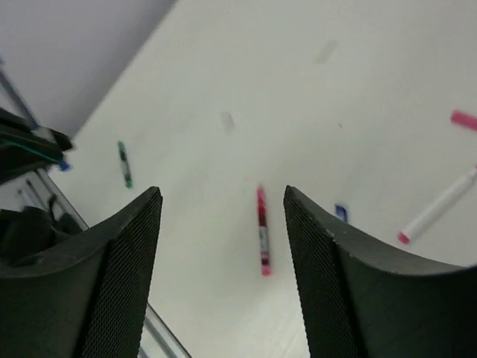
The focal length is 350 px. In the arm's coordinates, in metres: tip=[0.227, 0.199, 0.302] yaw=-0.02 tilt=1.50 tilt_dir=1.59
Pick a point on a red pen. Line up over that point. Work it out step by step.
Red pen: pixel (260, 197)
Going straight down, the gripper lands at: (361, 307)
Error right in the picture ≈ -0.095 m
Error up in the picture ≈ 0.146 m
Picture right, in the arm's axes = (cos(yaw), sin(yaw)) = (cos(-0.02), sin(-0.02)) = (1.000, -0.020)
Picture up, in the arm's axes = (-sin(yaw), cos(yaw)) = (0.020, 1.000)
Move = error right × picture right + error up × picture up = -0.095 × (1.000, -0.020) + 0.146 × (0.020, 1.000) = (-0.092, 0.148) m
Target = tip + move = (0.227, 0.199) + (-0.092, 0.148) = (0.135, 0.347) m
Length of the move = √((-0.092)² + 0.148²) = 0.174 m
Lined up already (within 0.02 m)? 0.174 ≥ 0.02, so no
